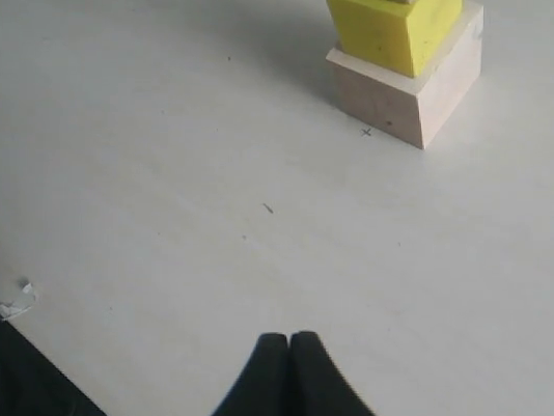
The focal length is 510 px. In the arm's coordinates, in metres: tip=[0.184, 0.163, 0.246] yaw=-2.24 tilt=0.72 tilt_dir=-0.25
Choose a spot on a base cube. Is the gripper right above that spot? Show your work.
Base cube: pixel (424, 99)
Where the gripper would land: (404, 380)
Gap right in the image: about 0.030 m
Gap up in the image: about 0.189 m
Image right, in the arm's axes = (cos(yaw), sin(yaw)) = (cos(-2.24), sin(-2.24)) = (-0.620, -0.784)
Image up, in the arm's axes = (-sin(yaw), cos(yaw)) = (0.784, -0.620)
Move = gap right * image right + gap up * image up = 0.030 * (-0.620, -0.784) + 0.189 * (0.784, -0.620) = (0.130, -0.141) m
New position = tip + move = (0.184, 0.163) + (0.130, -0.141) = (0.314, 0.022) m
Length of the move = sqrt(0.130^2 + (-0.141)^2) = 0.192 m
Lined up (within 0.02 m)? 0.192 >= 0.02, so no
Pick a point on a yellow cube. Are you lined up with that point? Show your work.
Yellow cube: pixel (393, 31)
Where the gripper would land: (404, 380)
Gap right in the image: about 0.015 m (measured parallel to the ground, though from here the point appears left of the landing spot)
Gap up in the image: about 0.207 m
Image right, in the arm's axes = (cos(yaw), sin(yaw)) = (cos(-2.24), sin(-2.24)) = (-0.620, -0.784)
Image up, in the arm's axes = (-sin(yaw), cos(yaw)) = (0.784, -0.620)
Move = gap right * image right + gap up * image up = 0.015 * (-0.620, -0.784) + 0.207 * (0.784, -0.620) = (0.153, -0.140) m
New position = tip + move = (0.184, 0.163) + (0.153, -0.140) = (0.337, 0.023) m
Length of the move = sqrt(0.153^2 + (-0.140)^2) = 0.207 m
Lined up (within 0.02 m)? 0.207 >= 0.02, so no
